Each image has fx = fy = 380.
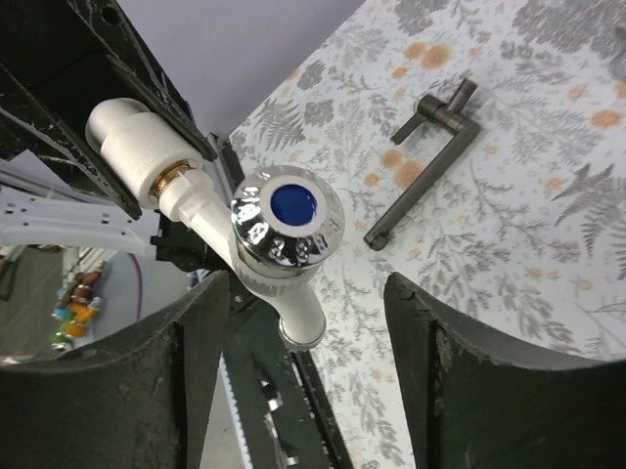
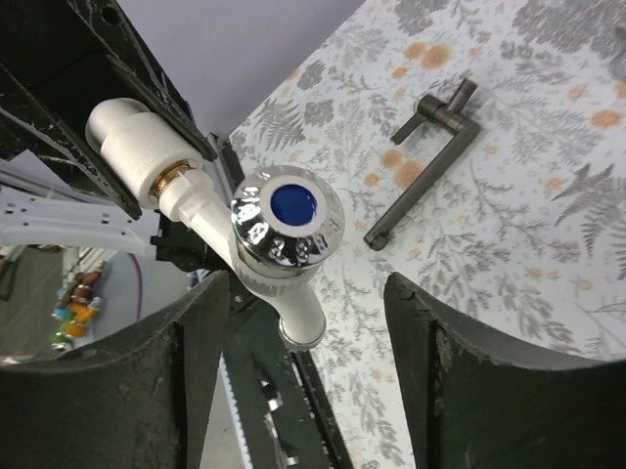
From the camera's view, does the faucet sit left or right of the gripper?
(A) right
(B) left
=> A
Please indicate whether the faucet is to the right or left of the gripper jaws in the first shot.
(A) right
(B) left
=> A
